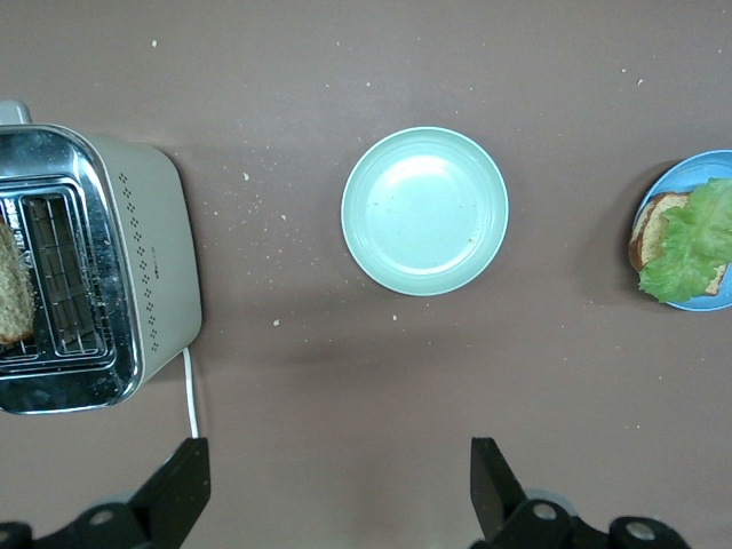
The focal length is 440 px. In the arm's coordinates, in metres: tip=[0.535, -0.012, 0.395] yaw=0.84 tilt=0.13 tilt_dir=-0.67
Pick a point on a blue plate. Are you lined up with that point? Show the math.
Blue plate: at (426, 199)
Where the gripper would land: (358, 263)
Error right in the picture ≈ 0.083 m
Error up in the picture ≈ 0.073 m
Picture right, in the arm's axes = (cos(yaw), sin(yaw)) = (cos(0.84), sin(0.84)) = (0.667, 0.745)
Picture up, in the arm's axes = (-sin(yaw), cos(yaw)) = (-0.745, 0.667)
Move = error right * picture right + error up * picture up = 0.083 * (0.667, 0.745) + 0.073 * (-0.745, 0.667) = (0.001, 0.111) m
Target = tip + move = (0.535, -0.012) + (0.001, 0.111) = (0.536, 0.099) m
Distance to move = sqrt(0.001^2 + 0.111^2) = 0.111 m
Lined up (within 0.02 m)? 0.111 >= 0.02, so no
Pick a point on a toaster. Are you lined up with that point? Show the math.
Toaster: at (93, 205)
Where the gripper would land: (358, 263)
Error right in the picture ≈ -0.212 m
Error up in the picture ≈ 0.082 m
Picture right, in the arm's axes = (cos(yaw), sin(yaw)) = (cos(0.84), sin(0.84)) = (0.667, 0.745)
Picture up, in the arm's axes = (-sin(yaw), cos(yaw)) = (-0.745, 0.667)
Move = error right * picture right + error up * picture up = -0.212 * (0.667, 0.745) + 0.082 * (-0.745, 0.667) = (-0.202, -0.103) m
Target = tip + move = (0.535, -0.012) + (-0.202, -0.103) = (0.333, -0.115) m
Distance to move = sqrt((-0.202)^2 + (-0.103)^2) = 0.227 m
Lined up (within 0.02 m)? 0.227 >= 0.02, so no
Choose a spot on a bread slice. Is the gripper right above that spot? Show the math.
Bread slice: at (16, 288)
Where the gripper would land: (358, 263)
Error right in the picture ≈ -0.287 m
Error up in the picture ≈ 0.014 m (measured in the arm's xy plane; from this camera angle, the point appears below the landing spot)
Picture right, in the arm's axes = (cos(yaw), sin(yaw)) = (cos(0.84), sin(0.84)) = (0.667, 0.745)
Picture up, in the arm's axes = (-sin(yaw), cos(yaw)) = (-0.745, 0.667)
Move = error right * picture right + error up * picture up = -0.287 * (0.667, 0.745) + 0.014 * (-0.745, 0.667) = (-0.202, -0.204) m
Target = tip + move = (0.535, -0.012) + (-0.202, -0.204) = (0.333, -0.216) m
Distance to move = sqrt((-0.202)^2 + (-0.204)^2) = 0.287 m
Lined up (within 0.02 m)? 0.287 >= 0.02, so no
